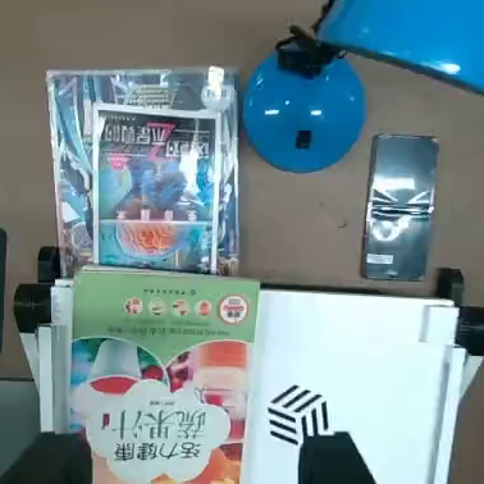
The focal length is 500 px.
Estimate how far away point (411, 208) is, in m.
0.577
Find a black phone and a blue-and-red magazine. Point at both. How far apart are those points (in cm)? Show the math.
Black phone: at (403, 206), depth ≈ 57.7 cm
Blue-and-red magazine: at (149, 170), depth ≈ 55.0 cm
Offset in the image plane ≈ 29.5 cm
Depth offset = 57.7 - 55.0 = 2.7 cm
Distance = sqrt(offset in the image plane^2 + depth offset^2) = sqrt(29.5^2 + 2.7^2) = 29.6 cm
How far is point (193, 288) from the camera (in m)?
0.450
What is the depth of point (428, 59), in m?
0.220
